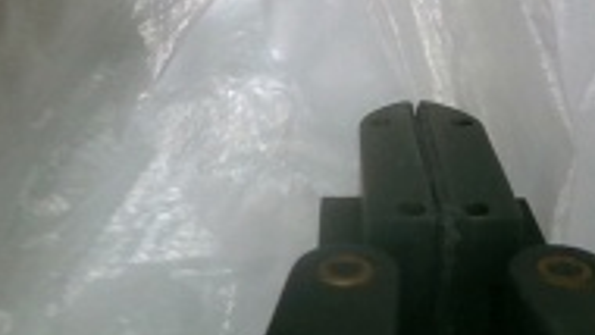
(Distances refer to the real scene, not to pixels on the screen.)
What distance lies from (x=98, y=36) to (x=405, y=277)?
67mm

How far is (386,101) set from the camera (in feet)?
0.354

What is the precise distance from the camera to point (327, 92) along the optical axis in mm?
109

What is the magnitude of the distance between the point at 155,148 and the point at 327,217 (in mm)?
33

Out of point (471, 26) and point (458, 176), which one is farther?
point (471, 26)

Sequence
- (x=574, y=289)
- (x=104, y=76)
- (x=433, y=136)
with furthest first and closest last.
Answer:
(x=104, y=76), (x=433, y=136), (x=574, y=289)

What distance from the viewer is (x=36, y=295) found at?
97mm

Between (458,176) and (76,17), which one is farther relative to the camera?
(76,17)

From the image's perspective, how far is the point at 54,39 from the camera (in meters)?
0.112

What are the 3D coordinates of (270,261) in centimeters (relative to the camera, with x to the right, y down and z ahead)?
(-0.3, 1.3, 9.7)

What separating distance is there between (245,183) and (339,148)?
15 mm

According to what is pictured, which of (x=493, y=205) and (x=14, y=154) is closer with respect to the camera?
(x=493, y=205)

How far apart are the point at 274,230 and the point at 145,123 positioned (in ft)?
0.091

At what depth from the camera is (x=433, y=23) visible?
4.47 inches

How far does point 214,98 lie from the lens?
0.362 ft

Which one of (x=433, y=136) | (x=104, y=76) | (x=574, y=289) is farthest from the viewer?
(x=104, y=76)

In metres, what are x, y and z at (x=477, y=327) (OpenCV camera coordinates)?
(0.021, 0.019, 0.079)

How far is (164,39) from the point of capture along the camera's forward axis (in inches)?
4.56

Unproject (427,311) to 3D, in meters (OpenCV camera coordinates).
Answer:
(0.015, 0.017, 0.080)

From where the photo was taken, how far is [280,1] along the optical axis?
0.390 feet

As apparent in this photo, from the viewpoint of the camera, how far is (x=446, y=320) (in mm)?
80

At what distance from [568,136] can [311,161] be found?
3.9 cm
